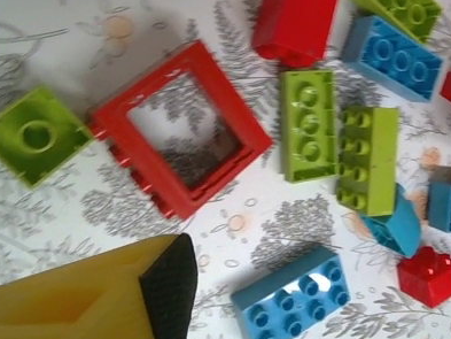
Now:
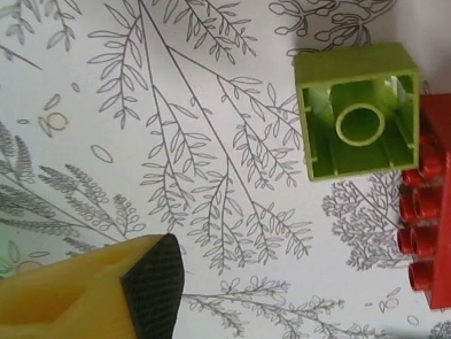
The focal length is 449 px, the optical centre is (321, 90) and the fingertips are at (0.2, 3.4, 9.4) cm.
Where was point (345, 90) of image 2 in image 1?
[10, 122]
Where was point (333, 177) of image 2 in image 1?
[45, 177]
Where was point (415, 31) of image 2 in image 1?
[53, 73]
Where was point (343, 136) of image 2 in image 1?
[31, 149]
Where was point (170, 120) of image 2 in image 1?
out of view
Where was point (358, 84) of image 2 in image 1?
[13, 112]
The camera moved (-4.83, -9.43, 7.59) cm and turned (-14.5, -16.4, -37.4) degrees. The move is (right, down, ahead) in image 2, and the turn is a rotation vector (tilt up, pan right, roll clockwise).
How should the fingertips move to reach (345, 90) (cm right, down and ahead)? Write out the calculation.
Match in image 1: (10, 122)
Lens distortion: small
Without the rotation = (10, 122) rotated by (14.5, 16.4, 37.4) degrees = (227, -127)
Shift in y = -127 - 90 = -217 px
Pixels from centre = -127 - 90 = -217 px
Depth = (focal length * move down - pixels from centre * move ahead) / shift = (449 * (-9.43) - (-217) * 7.59) / (-217) = (-4234.07 - (-1647.03)) / (-217) = -2587.04 / (-217) = 11.9 cm
Right of the camera = (x - centre x) * depth / focal length = (345 - 321) * 11.9 / 449 = 0.6 cm
Down from the camera = (y - centre y) * depth / focal length = (90 - 90) * 11.9 / 449 = 0.0 cm
From the fingertips = (right, down, depth) - fingertips = (0.6, 0.0, 11.9) - (0.2, 3.4, 9.4) = (0.4, -3.4, 2.5) cm
Would closing now pinch that exact spot? no
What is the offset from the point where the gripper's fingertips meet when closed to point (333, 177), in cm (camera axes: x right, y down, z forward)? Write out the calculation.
Match in image 1: (45, 177)
Lens distortion: small
Without the rotation = (45, 177) rotated by (14.5, 16.4, 37.4) degrees = (225, -64)
Shift in y = -64 - 177 = -241 px
Pixels from centre = -64 - 90 = -154 px
Depth = (focal length * move down - pixels from centre * move ahead) / shift = (449 * (-9.43) - (-154) * 7.59) / (-241) = (-4234.07 - (-1168.86)) / (-241) = -3065.21 / (-241) = 12.7 cm
Right of the camera = (x - centre x) * depth / focal length = (333 - 321) * 12.7 / 449 = 0.3 cm
Down from the camera = (y - centre y) * depth / focal length = (177 - 90) * 12.7 / 449 = 2.5 cm
From the fingertips = (right, down, depth) - fingertips = (0.3, 2.5, 12.7) - (0.2, 3.4, 9.4) = (0.1, -0.9, 3.3) cm
Would closing now pinch that exact spot? no
